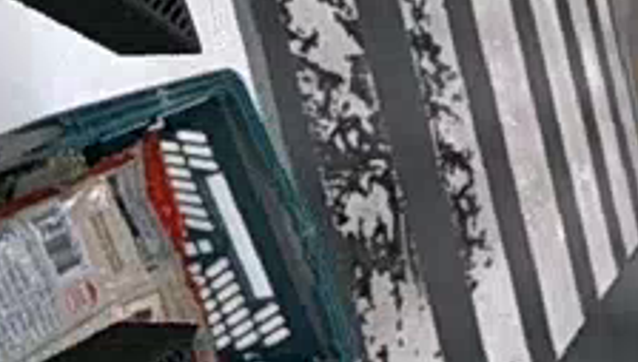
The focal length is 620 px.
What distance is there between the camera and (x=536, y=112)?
3.421 metres

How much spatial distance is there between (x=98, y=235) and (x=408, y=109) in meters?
2.032

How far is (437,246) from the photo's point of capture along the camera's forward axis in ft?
7.504

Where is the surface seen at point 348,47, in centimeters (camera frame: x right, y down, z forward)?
(10.8, -44.9, 208.1)

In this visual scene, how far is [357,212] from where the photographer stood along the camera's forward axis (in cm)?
194.7

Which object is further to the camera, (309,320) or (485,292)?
(485,292)

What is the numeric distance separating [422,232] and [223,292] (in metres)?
1.878

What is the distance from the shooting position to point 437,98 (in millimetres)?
2505

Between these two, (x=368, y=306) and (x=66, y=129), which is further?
(x=368, y=306)

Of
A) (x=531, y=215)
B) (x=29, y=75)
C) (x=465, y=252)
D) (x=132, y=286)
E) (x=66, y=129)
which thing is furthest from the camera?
(x=531, y=215)

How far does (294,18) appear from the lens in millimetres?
1890

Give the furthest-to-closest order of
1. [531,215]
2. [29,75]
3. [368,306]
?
[531,215]
[368,306]
[29,75]

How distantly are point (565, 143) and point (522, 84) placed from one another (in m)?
0.671

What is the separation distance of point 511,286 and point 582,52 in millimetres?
2536

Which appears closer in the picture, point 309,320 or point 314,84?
point 309,320

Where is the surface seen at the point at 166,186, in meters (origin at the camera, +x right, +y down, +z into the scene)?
(-0.092, 0.004, 0.398)

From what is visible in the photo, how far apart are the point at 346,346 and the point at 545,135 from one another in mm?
3371

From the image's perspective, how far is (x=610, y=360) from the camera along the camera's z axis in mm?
3663

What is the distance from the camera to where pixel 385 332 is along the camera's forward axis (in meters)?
1.951

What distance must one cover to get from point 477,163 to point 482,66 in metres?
0.549

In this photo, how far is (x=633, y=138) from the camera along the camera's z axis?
5402 millimetres

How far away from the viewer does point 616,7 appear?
5726 millimetres

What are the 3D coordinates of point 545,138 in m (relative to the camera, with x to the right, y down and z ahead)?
(1.322, -0.251, 3.457)
